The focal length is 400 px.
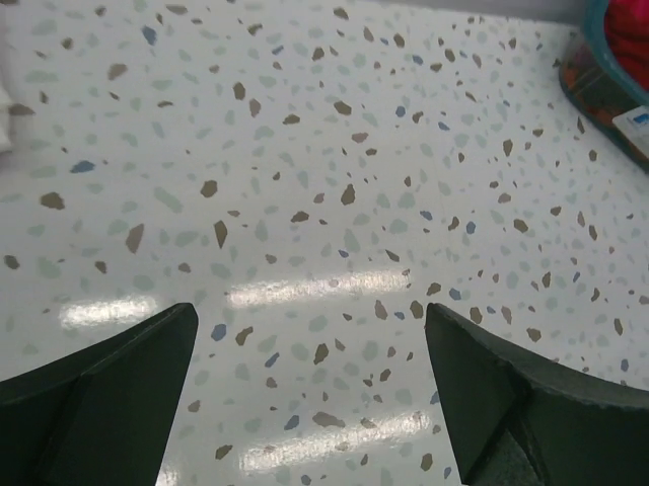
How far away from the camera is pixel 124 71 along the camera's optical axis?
379 millimetres

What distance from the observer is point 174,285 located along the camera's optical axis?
1.142 feet

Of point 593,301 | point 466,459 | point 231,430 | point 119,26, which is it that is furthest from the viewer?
point 593,301

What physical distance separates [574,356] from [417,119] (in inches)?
12.97

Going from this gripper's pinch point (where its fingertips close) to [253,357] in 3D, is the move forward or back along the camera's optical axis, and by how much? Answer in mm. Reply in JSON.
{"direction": "forward", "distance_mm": 205}

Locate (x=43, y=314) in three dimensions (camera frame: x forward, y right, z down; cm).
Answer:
(31.5, -23.2, 5.5)

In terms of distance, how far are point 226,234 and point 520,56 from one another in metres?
0.47

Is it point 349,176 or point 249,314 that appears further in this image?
point 349,176

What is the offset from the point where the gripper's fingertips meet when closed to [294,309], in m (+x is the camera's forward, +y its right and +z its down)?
(0.225, -0.026, 0.035)

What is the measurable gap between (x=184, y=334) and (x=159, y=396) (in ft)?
0.08

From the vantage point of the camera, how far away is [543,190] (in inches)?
19.43

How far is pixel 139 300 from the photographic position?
1.107 feet

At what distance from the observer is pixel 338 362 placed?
1.224ft

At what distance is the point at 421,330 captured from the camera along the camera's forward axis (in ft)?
1.33

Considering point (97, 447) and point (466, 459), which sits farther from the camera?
point (466, 459)

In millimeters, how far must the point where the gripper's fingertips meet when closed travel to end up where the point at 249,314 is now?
226

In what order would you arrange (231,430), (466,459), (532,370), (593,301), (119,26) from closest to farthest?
(532,370) → (466,459) → (231,430) → (119,26) → (593,301)

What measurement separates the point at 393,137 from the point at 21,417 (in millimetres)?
431

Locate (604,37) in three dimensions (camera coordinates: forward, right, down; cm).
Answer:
(46.2, 32.4, -24.6)

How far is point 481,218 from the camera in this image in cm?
45.7

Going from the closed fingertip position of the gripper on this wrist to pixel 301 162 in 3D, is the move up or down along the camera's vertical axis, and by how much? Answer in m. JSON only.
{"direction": "up", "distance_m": 0.111}

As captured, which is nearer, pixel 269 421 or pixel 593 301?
pixel 269 421

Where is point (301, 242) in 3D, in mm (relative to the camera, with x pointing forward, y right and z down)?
(390, -29, -4)

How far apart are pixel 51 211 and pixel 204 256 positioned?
132 millimetres

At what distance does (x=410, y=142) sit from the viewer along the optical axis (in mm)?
453

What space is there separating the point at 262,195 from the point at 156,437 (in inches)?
11.66

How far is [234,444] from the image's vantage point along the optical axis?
333 millimetres
